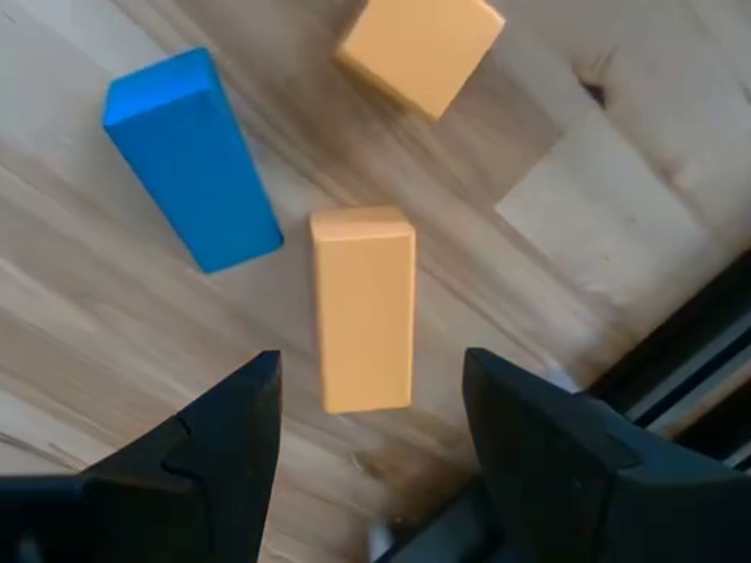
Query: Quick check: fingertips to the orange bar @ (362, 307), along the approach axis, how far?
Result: Approximately 41 mm
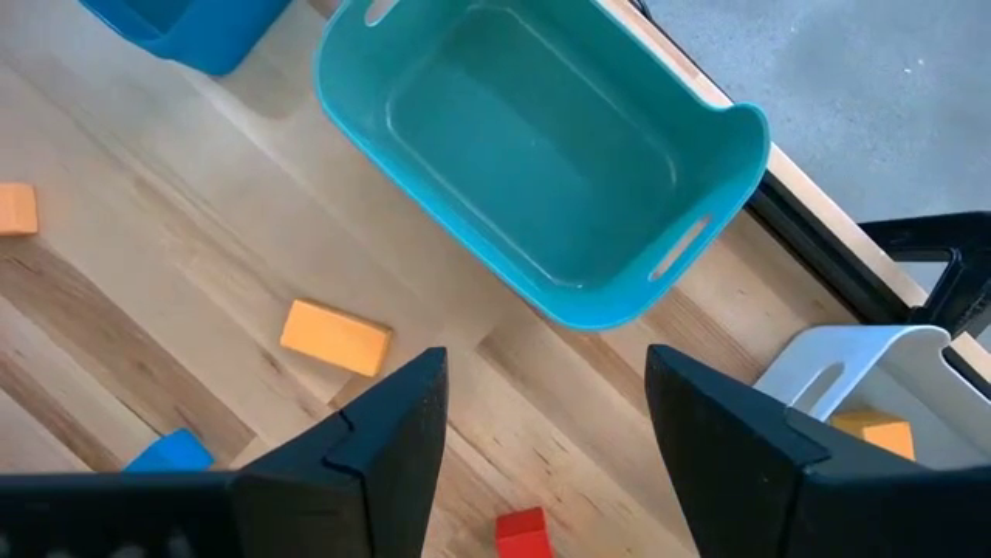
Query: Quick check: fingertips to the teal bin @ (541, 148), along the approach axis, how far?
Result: Approximately 232 mm
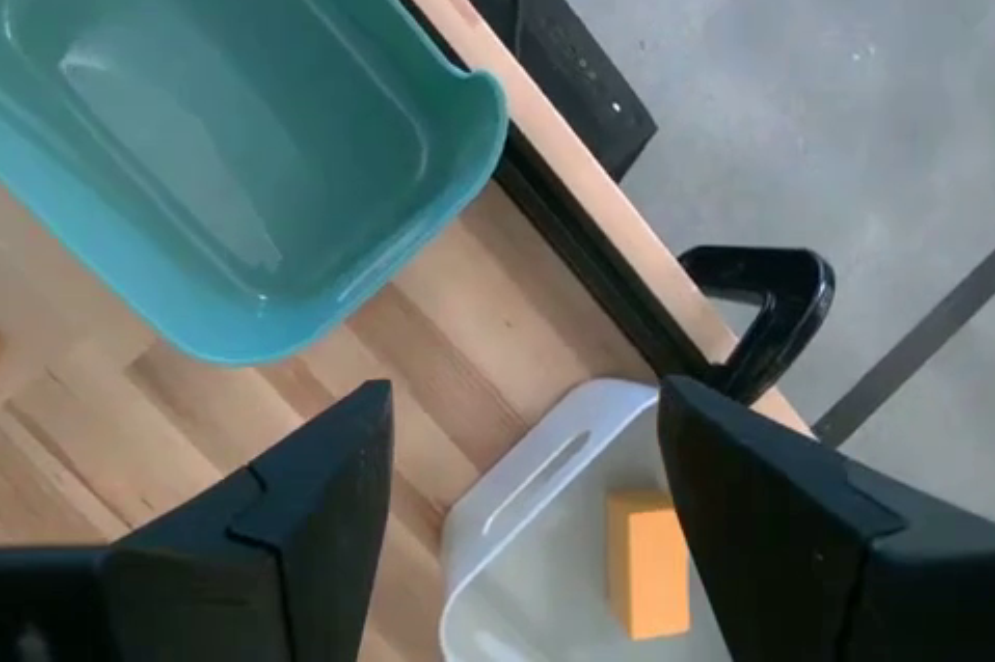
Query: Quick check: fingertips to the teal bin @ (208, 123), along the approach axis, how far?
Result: Approximately 208 mm
